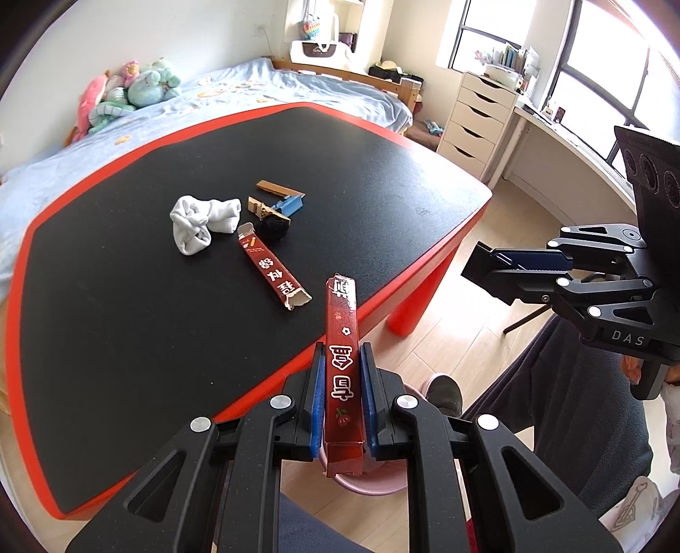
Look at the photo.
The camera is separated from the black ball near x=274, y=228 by 0.202 m.
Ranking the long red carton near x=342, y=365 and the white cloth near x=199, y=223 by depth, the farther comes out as the white cloth.
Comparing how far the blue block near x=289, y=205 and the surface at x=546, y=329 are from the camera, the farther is the surface at x=546, y=329.
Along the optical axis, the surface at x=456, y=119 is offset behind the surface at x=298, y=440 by 1.072 m.
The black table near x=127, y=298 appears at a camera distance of 0.160 m.
